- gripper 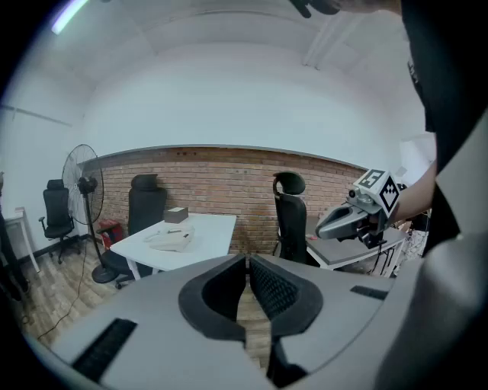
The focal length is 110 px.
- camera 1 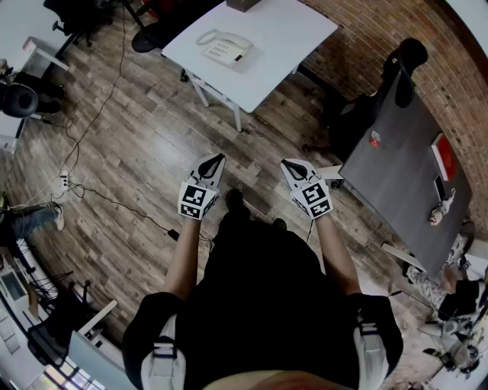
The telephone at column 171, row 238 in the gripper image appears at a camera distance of 18.8 inches.
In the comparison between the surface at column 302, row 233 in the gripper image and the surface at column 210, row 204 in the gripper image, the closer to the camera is the surface at column 302, row 233 in the gripper image.
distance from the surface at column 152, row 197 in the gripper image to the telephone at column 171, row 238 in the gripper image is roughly 34.0 inches
